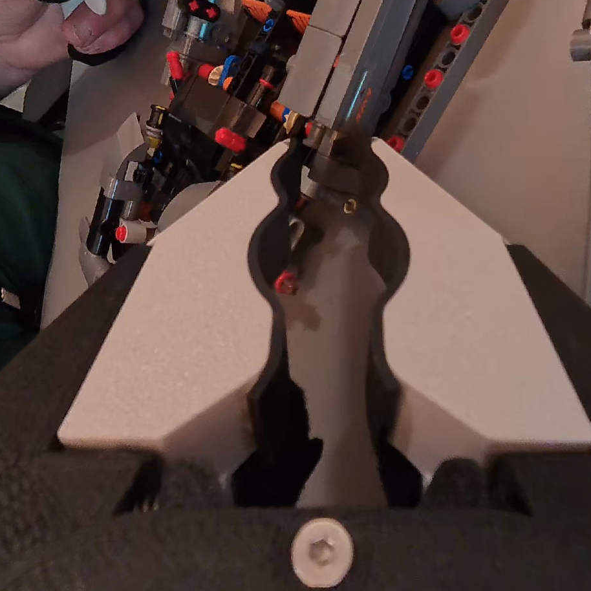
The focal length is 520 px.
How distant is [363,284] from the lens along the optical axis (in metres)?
0.169

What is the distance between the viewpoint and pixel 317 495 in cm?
17.0

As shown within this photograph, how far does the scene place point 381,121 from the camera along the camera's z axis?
158mm

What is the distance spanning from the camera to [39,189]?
13.68 inches

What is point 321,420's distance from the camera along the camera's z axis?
6.81 inches
